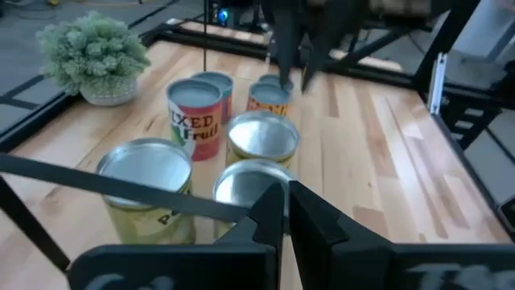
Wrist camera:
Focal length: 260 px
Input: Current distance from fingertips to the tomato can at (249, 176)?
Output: 0.101 m
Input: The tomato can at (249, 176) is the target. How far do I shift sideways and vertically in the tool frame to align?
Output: 0.019 m left / 0.037 m down
